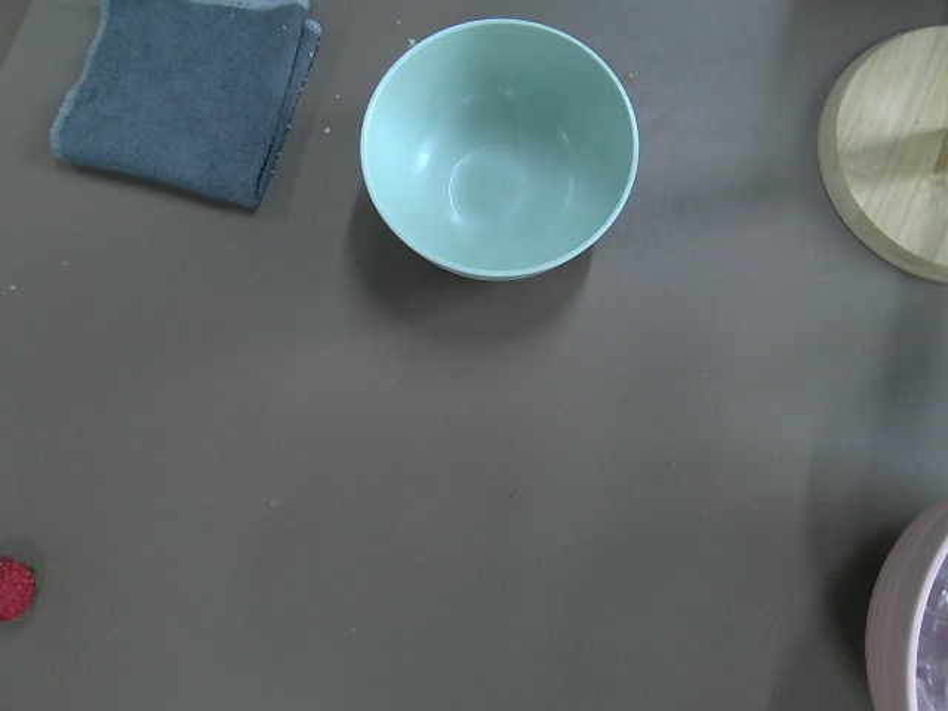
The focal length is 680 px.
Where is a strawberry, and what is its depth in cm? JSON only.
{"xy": [18, 581], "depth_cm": 33.9}
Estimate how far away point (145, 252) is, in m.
0.385
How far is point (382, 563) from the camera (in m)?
0.353
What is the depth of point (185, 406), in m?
0.369
